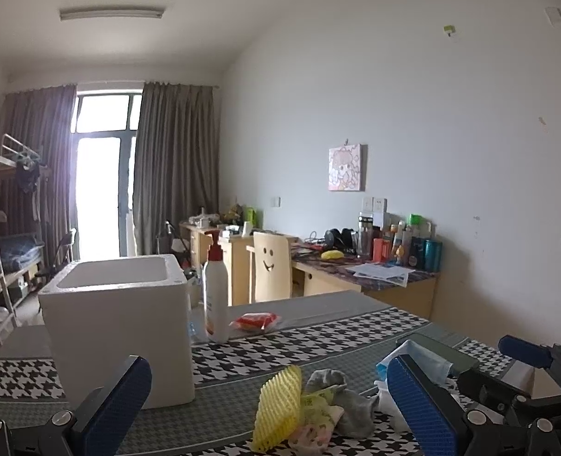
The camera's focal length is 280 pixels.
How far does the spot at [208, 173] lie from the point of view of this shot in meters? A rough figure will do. 3.9
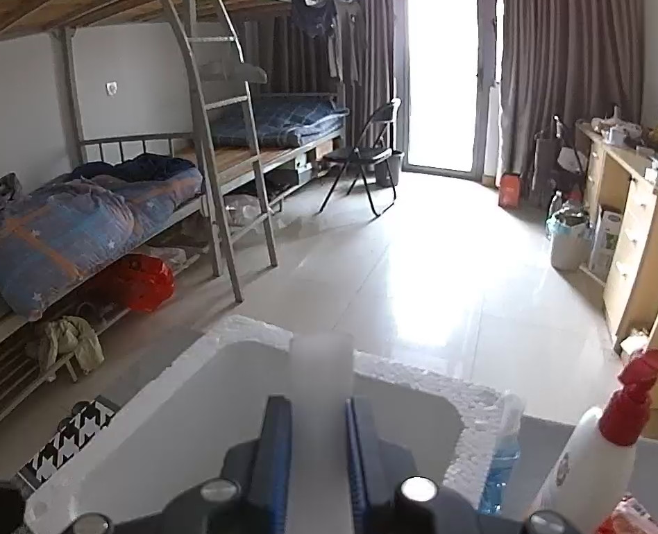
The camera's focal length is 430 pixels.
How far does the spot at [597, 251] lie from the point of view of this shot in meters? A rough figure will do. 2.0
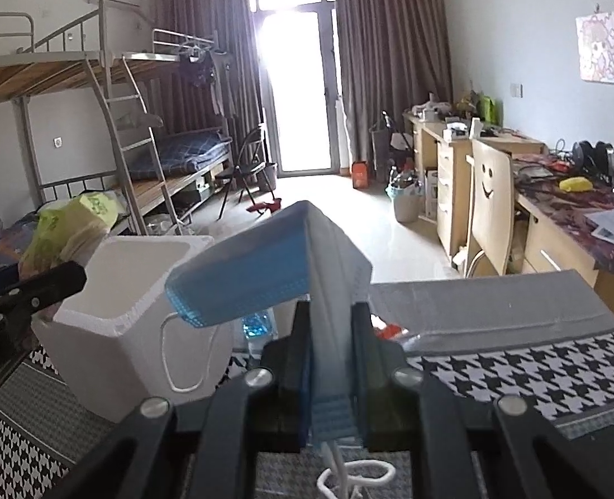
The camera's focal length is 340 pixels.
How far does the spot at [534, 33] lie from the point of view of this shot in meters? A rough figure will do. 1.3
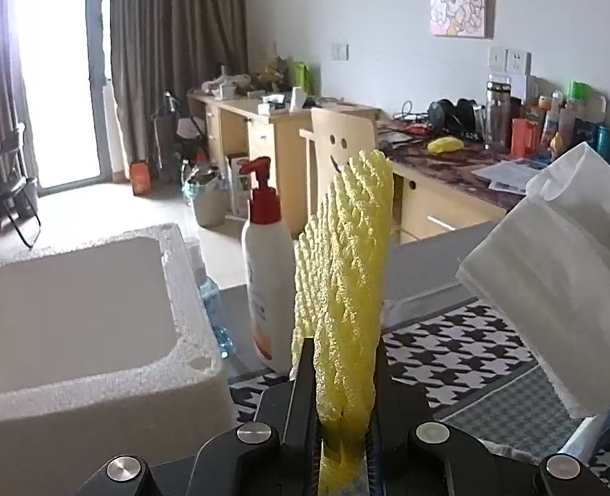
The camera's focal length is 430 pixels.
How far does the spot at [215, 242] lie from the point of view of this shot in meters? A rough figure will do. 2.4
